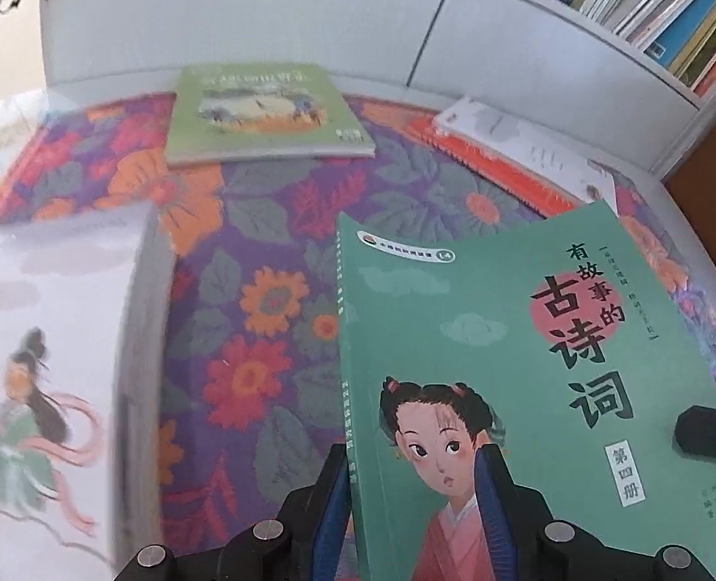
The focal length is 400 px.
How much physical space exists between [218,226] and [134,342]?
0.360ft

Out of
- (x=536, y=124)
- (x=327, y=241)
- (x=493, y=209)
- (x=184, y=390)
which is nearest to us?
(x=184, y=390)

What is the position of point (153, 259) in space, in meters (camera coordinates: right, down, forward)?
(-0.103, -0.018, 0.182)

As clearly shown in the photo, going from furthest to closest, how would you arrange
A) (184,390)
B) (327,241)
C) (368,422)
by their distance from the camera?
1. (327,241)
2. (184,390)
3. (368,422)

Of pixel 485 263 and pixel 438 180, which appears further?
pixel 438 180

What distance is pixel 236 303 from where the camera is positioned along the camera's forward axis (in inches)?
8.26

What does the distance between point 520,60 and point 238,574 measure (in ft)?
1.857

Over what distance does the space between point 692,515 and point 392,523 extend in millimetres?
124

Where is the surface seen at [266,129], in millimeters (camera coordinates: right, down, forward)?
(-76, -131, 300)

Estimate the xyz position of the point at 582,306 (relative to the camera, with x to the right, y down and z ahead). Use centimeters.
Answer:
(10.6, 0.5, 16.9)

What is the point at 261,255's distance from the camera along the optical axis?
23.4cm

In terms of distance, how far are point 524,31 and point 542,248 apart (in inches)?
14.98

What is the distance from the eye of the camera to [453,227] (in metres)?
0.288

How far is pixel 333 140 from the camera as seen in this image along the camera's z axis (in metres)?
0.304

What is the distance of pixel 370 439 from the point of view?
0.121 meters

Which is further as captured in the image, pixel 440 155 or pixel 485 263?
pixel 440 155

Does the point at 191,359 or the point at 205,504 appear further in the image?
the point at 191,359

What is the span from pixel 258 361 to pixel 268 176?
14.6cm

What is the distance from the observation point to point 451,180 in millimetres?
326

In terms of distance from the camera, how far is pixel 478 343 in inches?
6.10

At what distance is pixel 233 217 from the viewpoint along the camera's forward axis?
0.811 ft

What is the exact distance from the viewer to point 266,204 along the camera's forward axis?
260 mm

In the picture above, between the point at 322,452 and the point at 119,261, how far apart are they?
0.129 meters
